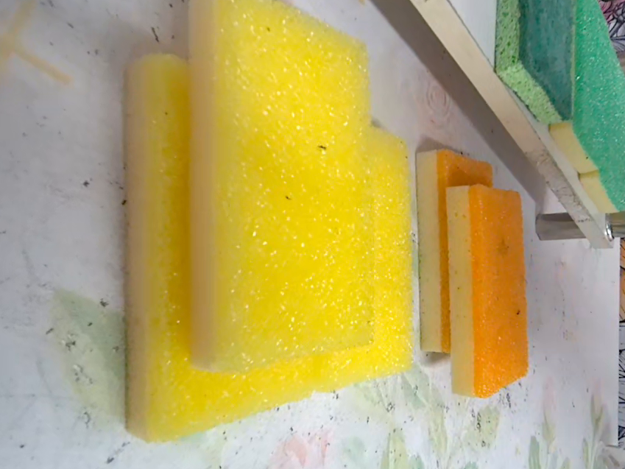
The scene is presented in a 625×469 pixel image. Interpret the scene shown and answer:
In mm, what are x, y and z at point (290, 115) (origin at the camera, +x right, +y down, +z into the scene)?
(-6, -38, 172)

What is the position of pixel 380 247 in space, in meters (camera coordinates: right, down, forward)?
(0.035, 0.006, 0.240)

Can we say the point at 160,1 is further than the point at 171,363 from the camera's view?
Yes

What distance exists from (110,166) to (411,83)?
194 mm

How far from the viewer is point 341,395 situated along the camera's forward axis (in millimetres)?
248

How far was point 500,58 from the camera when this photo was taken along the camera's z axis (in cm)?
24.3

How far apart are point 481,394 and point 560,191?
0.161 m

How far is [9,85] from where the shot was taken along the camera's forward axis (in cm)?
15.8

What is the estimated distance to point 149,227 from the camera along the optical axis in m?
0.167

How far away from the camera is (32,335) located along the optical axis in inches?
6.24

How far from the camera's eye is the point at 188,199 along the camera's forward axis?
0.547 ft

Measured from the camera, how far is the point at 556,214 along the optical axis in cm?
44.7

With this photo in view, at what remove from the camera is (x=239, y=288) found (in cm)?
15.6

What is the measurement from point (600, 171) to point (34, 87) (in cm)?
33.7

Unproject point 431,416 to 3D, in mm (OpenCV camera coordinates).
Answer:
(77, 107, 305)

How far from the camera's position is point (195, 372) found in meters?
0.168

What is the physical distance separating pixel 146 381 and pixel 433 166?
0.198 metres

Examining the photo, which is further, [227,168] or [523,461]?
[523,461]

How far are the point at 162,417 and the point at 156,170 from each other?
0.072m

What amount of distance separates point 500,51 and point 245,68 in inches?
5.87

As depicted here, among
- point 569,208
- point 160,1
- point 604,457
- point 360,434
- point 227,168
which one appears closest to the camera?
point 227,168

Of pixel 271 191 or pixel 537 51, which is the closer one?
pixel 271 191

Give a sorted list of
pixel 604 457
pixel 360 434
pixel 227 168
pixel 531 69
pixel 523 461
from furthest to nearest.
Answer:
pixel 604 457
pixel 523 461
pixel 360 434
pixel 531 69
pixel 227 168
